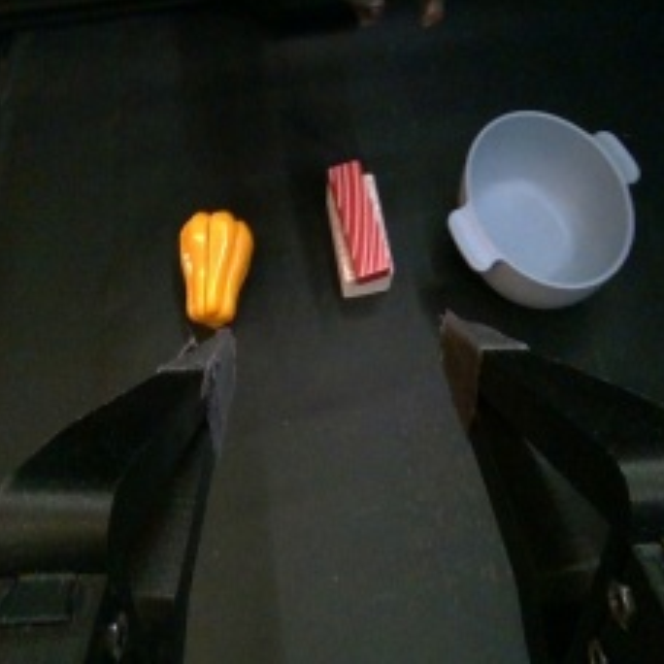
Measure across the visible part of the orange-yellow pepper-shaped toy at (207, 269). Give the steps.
Physical span ≈ 4.4 cm
Opposite edges: (182, 269), (249, 269)
Span in the image = 249 - 182 = 67 px
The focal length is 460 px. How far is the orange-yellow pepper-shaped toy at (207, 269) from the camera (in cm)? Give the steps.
Depth = focal length × physical span / span in the image = 460 × 4.4 / 67 = 30.2 cm
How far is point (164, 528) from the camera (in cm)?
10.8
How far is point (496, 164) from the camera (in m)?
0.359
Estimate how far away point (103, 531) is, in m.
0.069
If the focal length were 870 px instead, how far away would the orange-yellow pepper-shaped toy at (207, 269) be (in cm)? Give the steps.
Depth = focal length × physical span / span in the image = 870 × 4.4 / 67 = 57.1 cm
